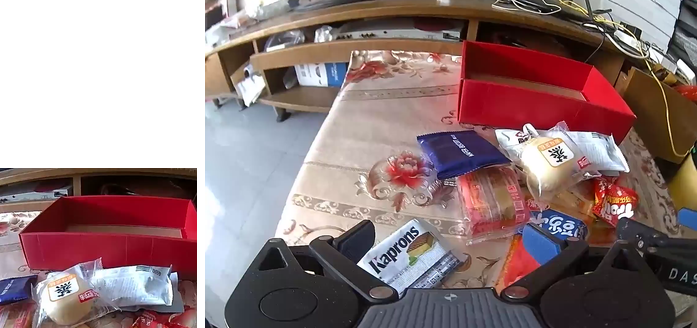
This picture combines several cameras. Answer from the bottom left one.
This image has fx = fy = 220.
Which would the camera see as farther away: the point at (168, 290) or the open red box at pixel (114, 243)? The open red box at pixel (114, 243)
ok so the point at (35, 187) and the dark blue biscuit pack at pixel (6, 291), which one is further away from the camera in this shot The point at (35, 187)
Is the long wooden TV stand at pixel (71, 171) set back farther from the camera than the white pack at pixel (136, 288)? Yes
From the camera, how far is the point at (7, 227)? 52.9 centimetres
